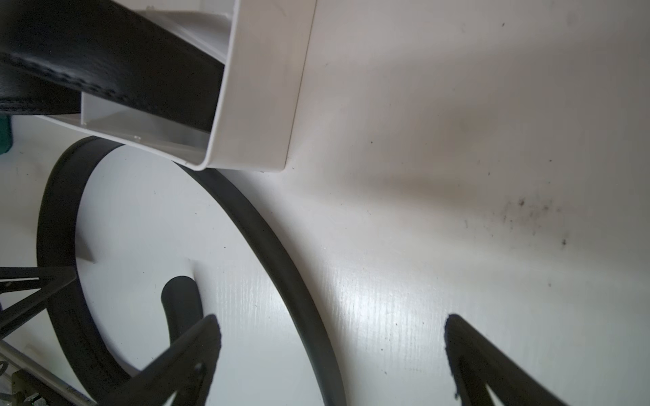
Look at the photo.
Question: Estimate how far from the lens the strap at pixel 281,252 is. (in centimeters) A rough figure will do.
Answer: 19 cm

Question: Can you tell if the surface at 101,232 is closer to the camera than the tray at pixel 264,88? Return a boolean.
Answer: False

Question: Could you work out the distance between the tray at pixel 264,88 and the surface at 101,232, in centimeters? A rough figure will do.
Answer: 30 cm

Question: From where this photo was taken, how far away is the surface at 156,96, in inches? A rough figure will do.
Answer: 5 in

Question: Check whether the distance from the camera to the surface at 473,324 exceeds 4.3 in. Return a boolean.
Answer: True

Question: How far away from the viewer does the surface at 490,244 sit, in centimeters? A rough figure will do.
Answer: 15 cm

